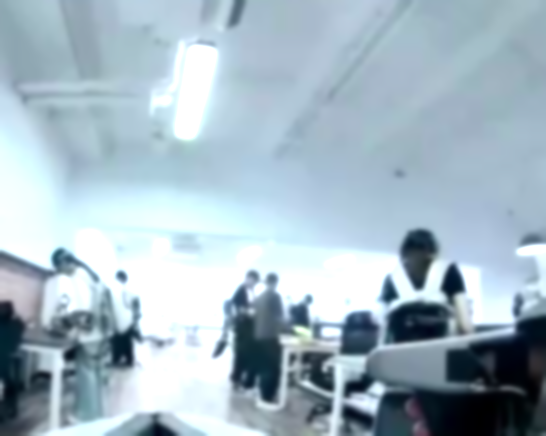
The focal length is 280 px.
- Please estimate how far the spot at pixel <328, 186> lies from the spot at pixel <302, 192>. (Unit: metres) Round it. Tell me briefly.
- Around 0.5 m, point to point.
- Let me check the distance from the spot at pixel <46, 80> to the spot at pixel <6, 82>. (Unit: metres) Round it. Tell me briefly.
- roughly 0.7 m
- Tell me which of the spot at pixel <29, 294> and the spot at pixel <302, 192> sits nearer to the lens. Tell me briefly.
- Closer: the spot at pixel <29, 294>
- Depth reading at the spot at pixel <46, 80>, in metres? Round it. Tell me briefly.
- Looks like 2.1 m.
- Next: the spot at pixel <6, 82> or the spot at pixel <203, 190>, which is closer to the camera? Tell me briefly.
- The spot at pixel <6, 82>, by the look of it.
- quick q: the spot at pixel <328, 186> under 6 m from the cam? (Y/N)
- Y
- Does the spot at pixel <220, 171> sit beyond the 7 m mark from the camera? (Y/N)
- N
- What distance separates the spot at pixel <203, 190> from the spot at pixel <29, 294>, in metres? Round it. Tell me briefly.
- About 2.6 m, straight-line.
